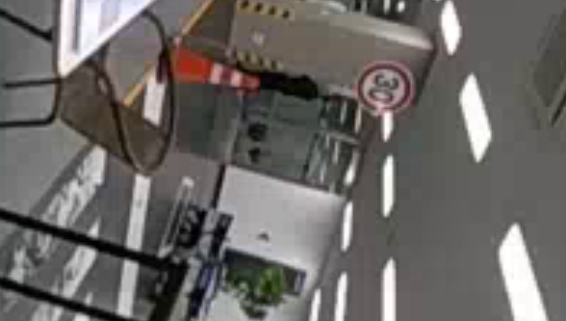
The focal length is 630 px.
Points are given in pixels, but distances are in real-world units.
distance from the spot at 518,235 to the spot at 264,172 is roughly seven hundred seventy-four centimetres
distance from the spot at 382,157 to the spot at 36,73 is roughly seven hundred seventy-one centimetres
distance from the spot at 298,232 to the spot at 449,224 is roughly five hundred eighty-three centimetres
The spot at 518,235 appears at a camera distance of four hundred fifteen centimetres.
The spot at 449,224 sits five hundred seventy-three centimetres from the camera.
